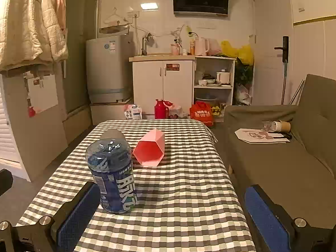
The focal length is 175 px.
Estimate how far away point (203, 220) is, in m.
0.242
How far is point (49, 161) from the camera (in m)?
1.210
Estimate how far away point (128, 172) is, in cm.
24.1
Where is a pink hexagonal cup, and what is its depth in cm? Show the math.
Position in the image: (150, 148)
Opposite edges: (139, 140), (163, 156)
Size in pixels = sqrt((163 - 139)^2 + (156 - 140)^2) = 29 px
Real size ≈ 6.3 cm
Distance from the camera = focal length * real size / size in pixels = 175 * 6.3 / 29 = 38.0 cm
